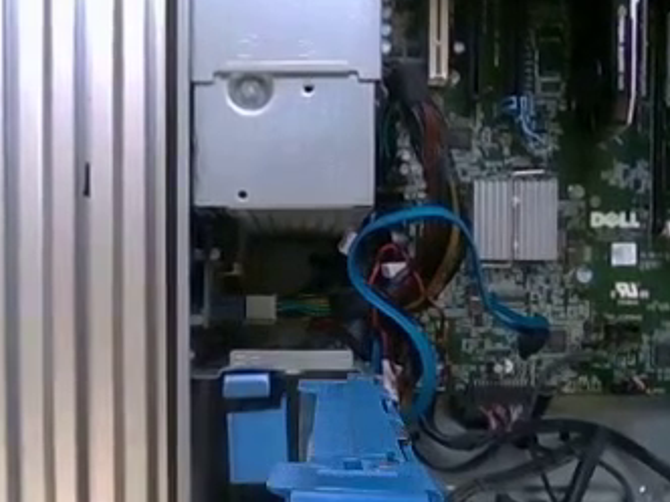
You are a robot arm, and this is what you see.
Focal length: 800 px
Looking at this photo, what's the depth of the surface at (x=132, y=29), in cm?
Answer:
Maybe 44.2 centimetres.
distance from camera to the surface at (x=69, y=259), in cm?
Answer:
Estimated at 43.1 centimetres.
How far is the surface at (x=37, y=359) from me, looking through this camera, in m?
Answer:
Estimated at 0.426 metres.
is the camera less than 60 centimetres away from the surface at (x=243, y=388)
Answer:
Yes
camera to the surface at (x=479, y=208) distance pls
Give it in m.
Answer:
That's 0.421 metres.
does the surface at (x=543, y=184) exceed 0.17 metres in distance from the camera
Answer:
Yes
